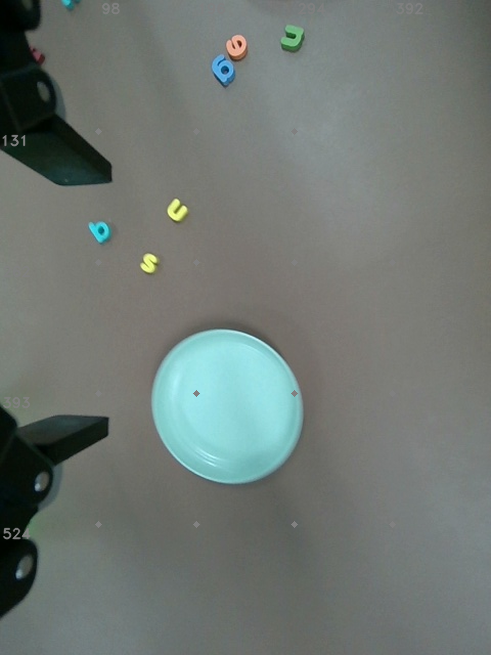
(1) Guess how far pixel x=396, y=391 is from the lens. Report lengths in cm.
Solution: ~47.5 cm
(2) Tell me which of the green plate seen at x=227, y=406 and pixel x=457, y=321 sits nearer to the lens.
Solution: pixel x=457, y=321
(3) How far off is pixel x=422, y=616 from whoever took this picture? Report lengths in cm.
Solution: ~47.6 cm
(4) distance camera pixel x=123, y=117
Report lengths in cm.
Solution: ~55.2 cm
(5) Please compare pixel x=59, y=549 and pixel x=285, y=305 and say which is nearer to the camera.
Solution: pixel x=285, y=305
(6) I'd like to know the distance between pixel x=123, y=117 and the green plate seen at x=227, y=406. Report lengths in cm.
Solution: ~42.8 cm
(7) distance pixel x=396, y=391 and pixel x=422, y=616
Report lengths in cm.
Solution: ~27.6 cm
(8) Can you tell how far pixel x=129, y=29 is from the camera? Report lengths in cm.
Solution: ~54.4 cm
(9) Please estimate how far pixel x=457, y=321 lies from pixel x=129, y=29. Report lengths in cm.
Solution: ~58.3 cm
